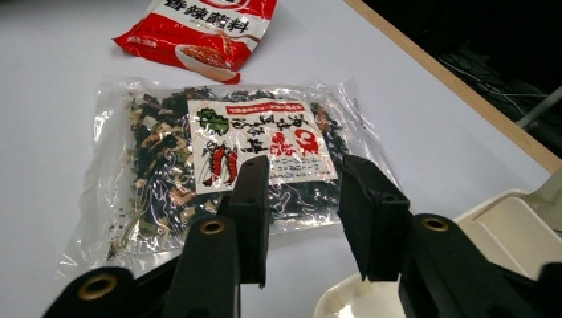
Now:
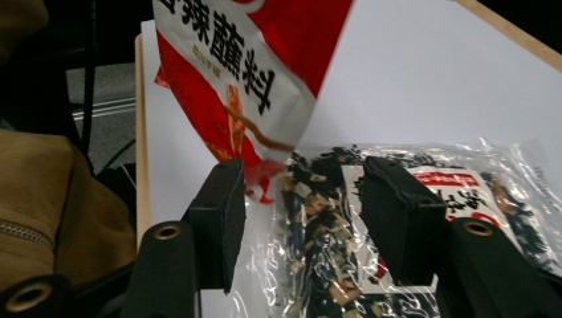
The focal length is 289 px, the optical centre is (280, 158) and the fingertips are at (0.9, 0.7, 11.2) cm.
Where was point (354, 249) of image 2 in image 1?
[193, 162]
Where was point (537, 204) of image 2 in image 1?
[350, 124]
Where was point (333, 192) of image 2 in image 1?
[178, 121]
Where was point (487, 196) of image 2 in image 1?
[310, 118]
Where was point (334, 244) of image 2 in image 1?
[175, 160]
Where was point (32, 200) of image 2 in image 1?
out of view
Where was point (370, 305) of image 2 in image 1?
[204, 202]
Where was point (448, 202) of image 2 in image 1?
[279, 123]
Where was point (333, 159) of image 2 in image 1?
[182, 97]
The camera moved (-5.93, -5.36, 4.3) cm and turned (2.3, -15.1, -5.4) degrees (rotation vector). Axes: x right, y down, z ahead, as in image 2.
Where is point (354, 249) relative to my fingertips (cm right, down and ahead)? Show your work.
In image 1: (193, 162)
Lens distortion: small
Corrected for the turn = (193, 162) rotated by (-2.3, 15.1, 5.4) degrees = (271, 169)
Shift in x = 271 - 354 = -83 px
Pixels from centre = 271 - 280 = -9 px
Depth = (focal length * move right - pixels from centre * move ahead) / shift = (289 * (-5.93) - (-9) * 4.3) / (-83) = (-1713.77 - (-38.7)) / (-83) = -1675.07 / (-83) = 20.2 cm
Right of the camera = (x - centre x) * depth / focal length = (354 - 280) * 20.2 / 289 = 5.2 cm
Down from the camera = (y - centre y) * depth / focal length = (249 - 158) * 20.2 / 289 = 6.4 cm
Offset = (right, down, depth) - fingertips = (5.2, 6.4, 20.2) - (0.9, 0.7, 11.2) = (4.3, 5.7, 9.0) cm
Between the fingers? no
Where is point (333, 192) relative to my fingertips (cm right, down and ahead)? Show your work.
In image 1: (178, 121)
Lens distortion: small
Corrected for the turn = (178, 121) rotated by (-2.3, 15.1, 5.4) degrees = (261, 129)
Shift in x = 261 - 333 = -72 px
Pixels from centre = 261 - 280 = -19 px
Depth = (focal length * move right - pixels from centre * move ahead) / shift = (289 * (-5.93) - (-19) * 4.3) / (-72) = (-1713.77 - (-81.7)) / (-72) = -1632.07 / (-72) = 22.7 cm
Right of the camera = (x - centre x) * depth / focal length = (333 - 280) * 22.7 / 289 = 4.2 cm
Down from the camera = (y - centre y) * depth / focal length = (192 - 158) * 22.7 / 289 = 2.7 cm
Offset = (right, down, depth) - fingertips = (4.2, 2.7, 22.7) - (0.9, 0.7, 11.2) = (3.3, 2.0, 11.5) cm
Between the fingers? no
